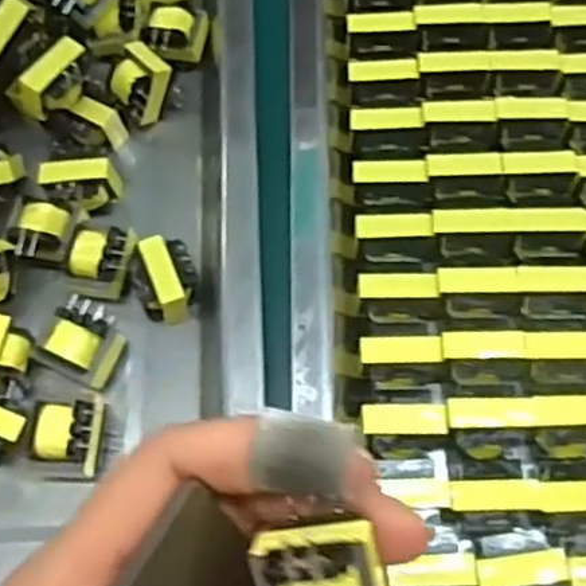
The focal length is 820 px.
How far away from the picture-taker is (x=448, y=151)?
0.27m

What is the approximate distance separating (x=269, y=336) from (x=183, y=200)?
0.07 m

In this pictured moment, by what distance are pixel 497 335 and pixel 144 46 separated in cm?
16.2

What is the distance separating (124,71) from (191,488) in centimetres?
17.0

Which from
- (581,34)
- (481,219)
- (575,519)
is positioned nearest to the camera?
(575,519)

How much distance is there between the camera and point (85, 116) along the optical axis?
286 mm

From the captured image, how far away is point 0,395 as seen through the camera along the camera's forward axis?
0.835 ft

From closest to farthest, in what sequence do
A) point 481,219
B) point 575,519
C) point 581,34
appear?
point 575,519
point 481,219
point 581,34

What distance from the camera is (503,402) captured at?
239 millimetres

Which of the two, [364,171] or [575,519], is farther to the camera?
[364,171]

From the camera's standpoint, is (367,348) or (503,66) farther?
(503,66)

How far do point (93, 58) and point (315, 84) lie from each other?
9.0 centimetres

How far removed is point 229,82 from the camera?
11.31 inches

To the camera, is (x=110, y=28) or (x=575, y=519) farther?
(x=110, y=28)

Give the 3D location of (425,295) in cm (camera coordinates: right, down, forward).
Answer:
(4.1, 0.0, 25.5)

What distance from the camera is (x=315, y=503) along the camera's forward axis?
18.2cm

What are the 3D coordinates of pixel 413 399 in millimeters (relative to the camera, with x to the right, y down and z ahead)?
(36, 31, 247)

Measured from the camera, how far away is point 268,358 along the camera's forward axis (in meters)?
0.25

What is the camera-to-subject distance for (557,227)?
26.0 centimetres

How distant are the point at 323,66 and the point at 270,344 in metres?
0.11

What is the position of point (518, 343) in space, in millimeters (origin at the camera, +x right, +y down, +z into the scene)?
(67, 15, 247)

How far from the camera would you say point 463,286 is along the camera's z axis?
0.25 metres

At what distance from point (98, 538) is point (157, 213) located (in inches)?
5.61
